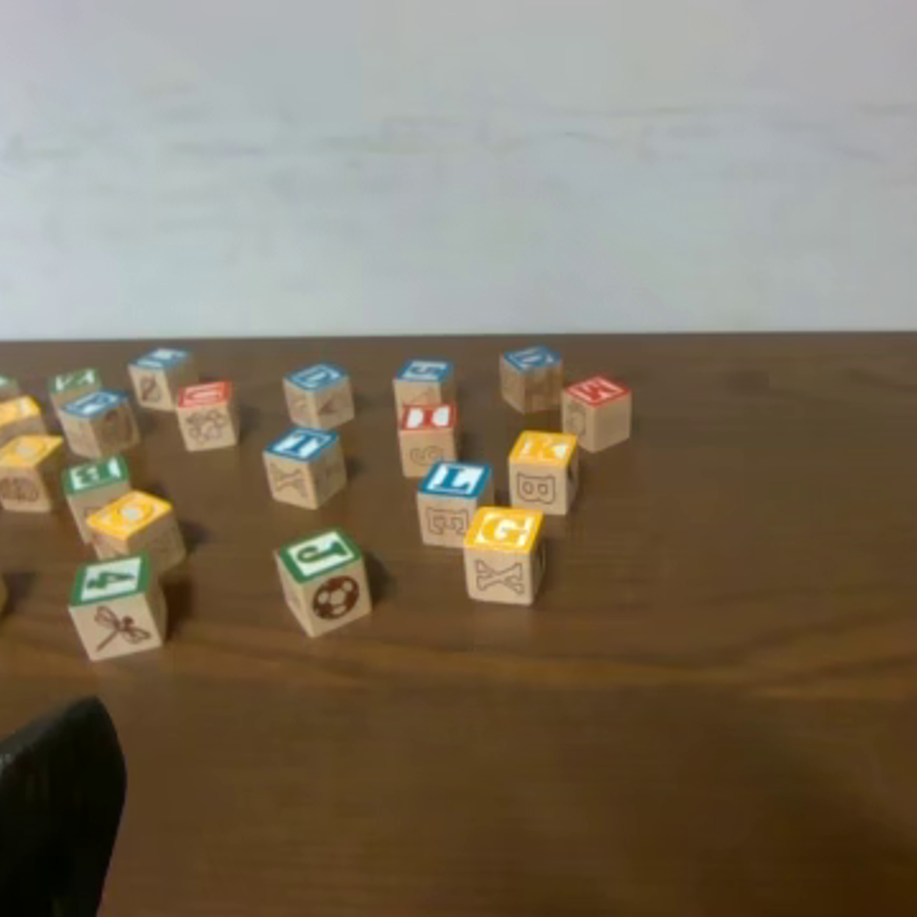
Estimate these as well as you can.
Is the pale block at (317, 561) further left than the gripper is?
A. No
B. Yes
B. Yes
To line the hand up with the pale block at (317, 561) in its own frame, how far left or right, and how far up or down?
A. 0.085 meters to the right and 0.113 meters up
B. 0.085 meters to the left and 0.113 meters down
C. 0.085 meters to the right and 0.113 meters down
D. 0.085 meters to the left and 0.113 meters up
B. 0.085 meters to the left and 0.113 meters down
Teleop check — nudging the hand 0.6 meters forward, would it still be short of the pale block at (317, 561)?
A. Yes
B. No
B. No
